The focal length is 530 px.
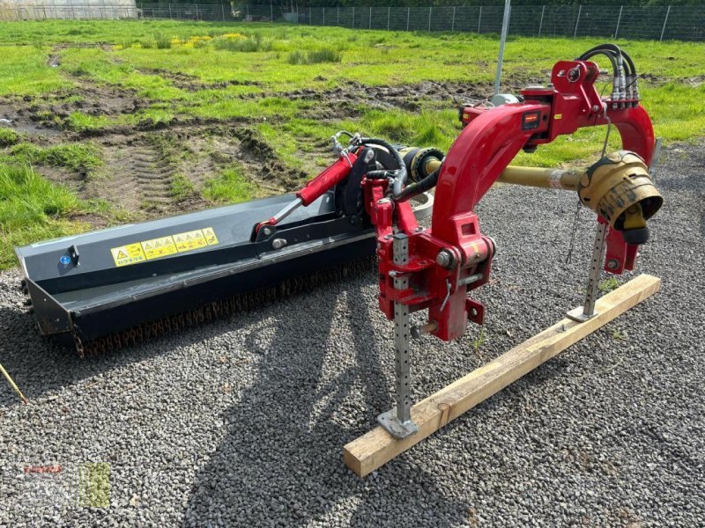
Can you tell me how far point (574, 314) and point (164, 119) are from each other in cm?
764

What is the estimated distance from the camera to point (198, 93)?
437 inches

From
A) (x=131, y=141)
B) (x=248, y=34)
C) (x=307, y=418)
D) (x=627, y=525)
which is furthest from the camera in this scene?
(x=248, y=34)

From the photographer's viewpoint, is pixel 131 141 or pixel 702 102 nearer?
pixel 131 141

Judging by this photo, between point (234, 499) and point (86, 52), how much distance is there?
20.3 meters

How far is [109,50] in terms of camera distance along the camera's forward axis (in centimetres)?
2023

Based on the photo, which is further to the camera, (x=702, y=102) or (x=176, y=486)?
(x=702, y=102)

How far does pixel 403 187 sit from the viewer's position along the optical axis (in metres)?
2.94

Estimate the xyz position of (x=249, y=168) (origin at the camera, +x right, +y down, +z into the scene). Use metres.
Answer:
(-1.37, -1.27, 7.10)

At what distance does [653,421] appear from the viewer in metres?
2.93

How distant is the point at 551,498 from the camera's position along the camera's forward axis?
8.13 feet

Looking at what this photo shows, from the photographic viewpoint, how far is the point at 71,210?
568cm

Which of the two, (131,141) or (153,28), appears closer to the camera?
(131,141)

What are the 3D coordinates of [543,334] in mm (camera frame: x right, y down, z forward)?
(1238, 460, 3459)

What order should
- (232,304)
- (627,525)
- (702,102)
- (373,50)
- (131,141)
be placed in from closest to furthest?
(627,525) → (232,304) → (131,141) → (702,102) → (373,50)

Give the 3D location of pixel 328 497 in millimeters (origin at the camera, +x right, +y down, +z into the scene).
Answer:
(-112, 1083, 2467)

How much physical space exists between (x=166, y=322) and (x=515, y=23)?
2932cm

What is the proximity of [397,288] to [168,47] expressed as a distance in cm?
2164

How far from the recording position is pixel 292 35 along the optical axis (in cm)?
2630

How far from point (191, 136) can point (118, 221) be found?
322 centimetres

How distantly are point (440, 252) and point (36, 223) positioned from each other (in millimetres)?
4716

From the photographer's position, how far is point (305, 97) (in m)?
11.1

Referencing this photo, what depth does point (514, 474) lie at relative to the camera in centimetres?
260
